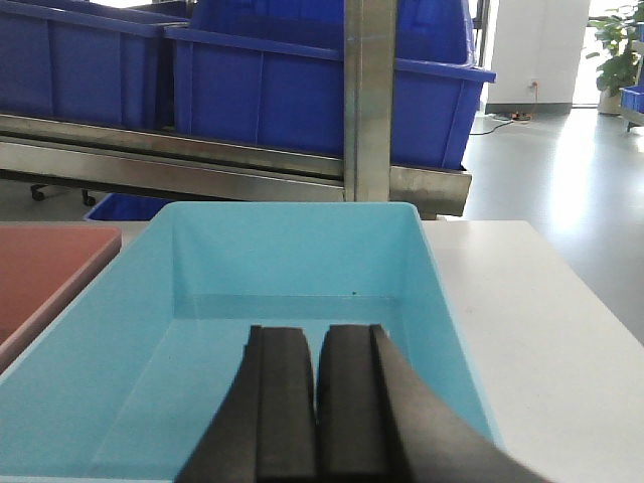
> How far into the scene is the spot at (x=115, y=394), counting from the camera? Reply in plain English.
Roughly 36.2cm from the viewpoint.
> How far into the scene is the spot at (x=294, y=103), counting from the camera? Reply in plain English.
Roughly 69.9cm from the viewpoint.
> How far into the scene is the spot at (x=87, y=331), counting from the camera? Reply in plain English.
Roughly 32.7cm from the viewpoint.
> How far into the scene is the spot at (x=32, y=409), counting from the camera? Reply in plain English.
Roughly 27.4cm from the viewpoint.
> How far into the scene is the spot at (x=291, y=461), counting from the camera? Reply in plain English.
Roughly 7.3cm from the viewpoint.
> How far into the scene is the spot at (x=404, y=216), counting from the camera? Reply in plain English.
Roughly 46.5cm from the viewpoint.
